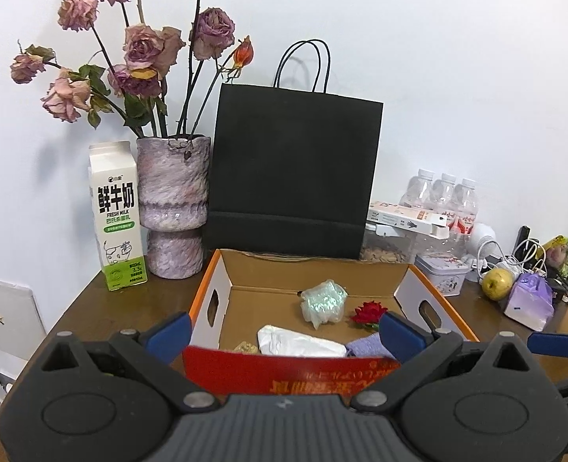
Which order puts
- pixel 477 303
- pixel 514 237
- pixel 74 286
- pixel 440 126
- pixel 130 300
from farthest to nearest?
pixel 514 237
pixel 74 286
pixel 440 126
pixel 477 303
pixel 130 300

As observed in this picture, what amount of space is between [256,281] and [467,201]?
48.9cm

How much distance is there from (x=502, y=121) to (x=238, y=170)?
63.9 cm

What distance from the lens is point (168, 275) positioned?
48.2cm

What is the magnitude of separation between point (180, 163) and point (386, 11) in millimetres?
507

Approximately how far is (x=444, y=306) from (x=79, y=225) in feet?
2.375

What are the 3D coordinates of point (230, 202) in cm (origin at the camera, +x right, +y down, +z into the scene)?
(-8.3, -4.5, 45.4)

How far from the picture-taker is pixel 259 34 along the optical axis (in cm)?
46.2

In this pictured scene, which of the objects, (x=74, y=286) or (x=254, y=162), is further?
(x=74, y=286)

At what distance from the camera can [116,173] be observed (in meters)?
0.380

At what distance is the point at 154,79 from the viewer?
1.007ft

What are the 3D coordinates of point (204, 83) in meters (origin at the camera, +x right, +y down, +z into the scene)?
(-0.149, -0.278, 0.488)

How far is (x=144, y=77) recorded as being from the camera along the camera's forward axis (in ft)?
0.958

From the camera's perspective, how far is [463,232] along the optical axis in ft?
1.861

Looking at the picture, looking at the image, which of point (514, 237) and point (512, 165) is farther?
point (514, 237)

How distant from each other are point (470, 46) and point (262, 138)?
0.547m

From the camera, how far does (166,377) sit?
0.218ft

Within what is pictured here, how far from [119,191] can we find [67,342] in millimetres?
377

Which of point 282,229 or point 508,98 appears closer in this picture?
point 282,229

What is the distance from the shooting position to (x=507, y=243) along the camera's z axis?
0.654 metres

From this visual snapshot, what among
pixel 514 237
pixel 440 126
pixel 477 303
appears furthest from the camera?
pixel 514 237

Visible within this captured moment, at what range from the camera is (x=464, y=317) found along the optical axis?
44.6 cm

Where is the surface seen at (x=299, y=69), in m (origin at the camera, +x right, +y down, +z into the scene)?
(0.028, -0.305, 0.494)
